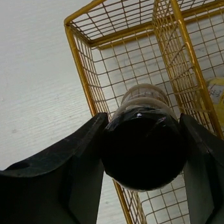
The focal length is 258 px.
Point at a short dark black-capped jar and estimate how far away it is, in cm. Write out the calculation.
Location: (144, 143)
Opposite edges: (104, 166), (180, 133)
Apparent span = √((180 − 104)² + (166 − 133)²) = 83 px
True span ≈ 3.8 cm
Depth = focal length × true span ÷ apparent span = 258 × 3.8 ÷ 83 = 11.8 cm
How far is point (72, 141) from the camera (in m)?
0.099
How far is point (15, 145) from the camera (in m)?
0.290
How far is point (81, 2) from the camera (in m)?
0.297
